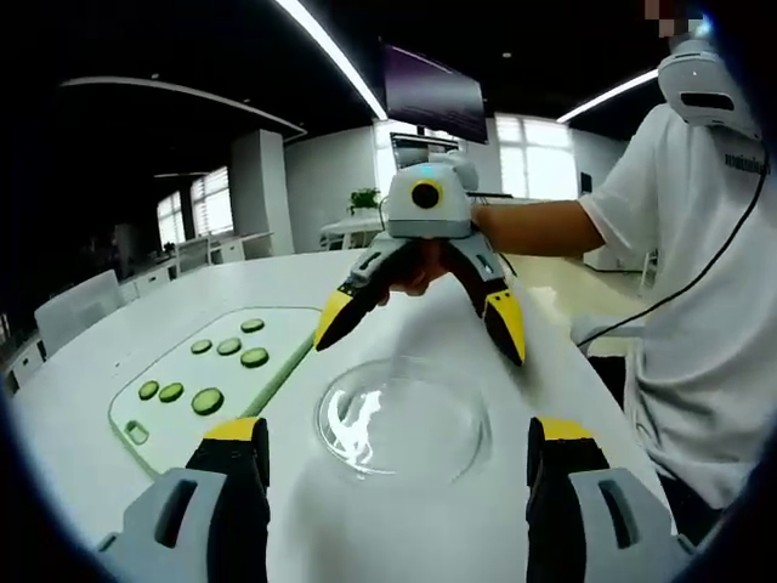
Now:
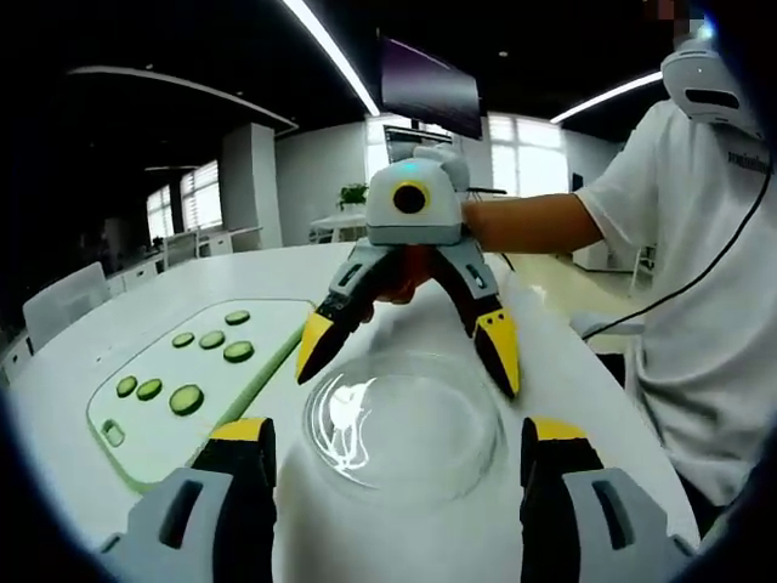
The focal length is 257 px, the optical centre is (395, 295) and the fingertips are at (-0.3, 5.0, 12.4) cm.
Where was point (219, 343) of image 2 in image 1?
[236, 349]
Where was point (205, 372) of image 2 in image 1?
[224, 376]
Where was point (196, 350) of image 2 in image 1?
[214, 356]
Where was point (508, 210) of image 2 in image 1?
[513, 214]
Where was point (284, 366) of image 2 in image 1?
[297, 371]
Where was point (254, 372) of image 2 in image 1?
[269, 376]
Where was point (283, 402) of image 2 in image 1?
[296, 403]
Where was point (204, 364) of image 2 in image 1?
[222, 370]
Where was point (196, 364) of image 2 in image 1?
[214, 370]
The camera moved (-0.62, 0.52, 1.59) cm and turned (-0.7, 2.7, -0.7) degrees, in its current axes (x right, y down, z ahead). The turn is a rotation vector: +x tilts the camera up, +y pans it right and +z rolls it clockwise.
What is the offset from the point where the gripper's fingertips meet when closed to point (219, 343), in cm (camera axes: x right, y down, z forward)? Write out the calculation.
Match in image 1: (236, 349)
Lens distortion: too large to triangulate
Depth ≈ 21.0 cm
Right of the camera ≈ -17.7 cm
Down from the camera ≈ 4.7 cm
From the fingertips = (right, down, depth) - fingertips = (-17.7, 4.7, 21.0) - (-0.3, 5.0, 12.4) = (-17.4, -0.3, 8.6) cm
Would the fingertips close on that exact spot? no
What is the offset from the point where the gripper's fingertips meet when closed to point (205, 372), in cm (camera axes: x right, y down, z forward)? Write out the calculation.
Match in image 1: (224, 376)
Lens distortion: too large to triangulate
Depth ≈ 16.8 cm
Right of the camera ≈ -16.2 cm
Down from the camera ≈ 6.5 cm
From the fingertips = (right, down, depth) - fingertips = (-16.2, 6.5, 16.8) - (-0.3, 5.0, 12.4) = (-15.9, 1.5, 4.4) cm
Would the fingertips close on that exact spot? no
